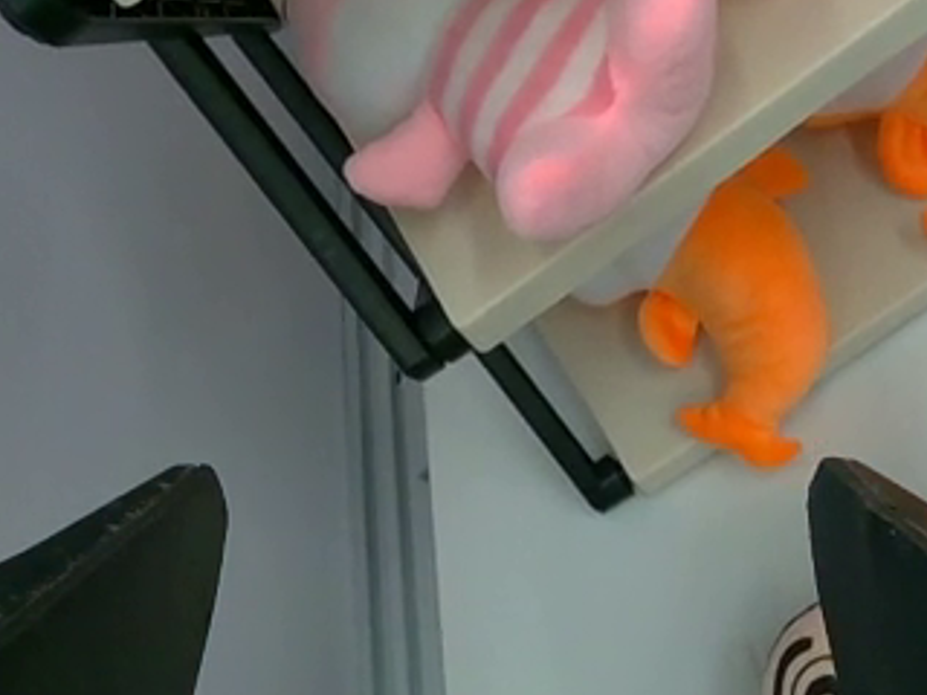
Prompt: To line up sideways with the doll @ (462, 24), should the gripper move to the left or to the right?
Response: left

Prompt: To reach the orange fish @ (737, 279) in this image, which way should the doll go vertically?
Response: down

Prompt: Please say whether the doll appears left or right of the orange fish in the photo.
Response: left

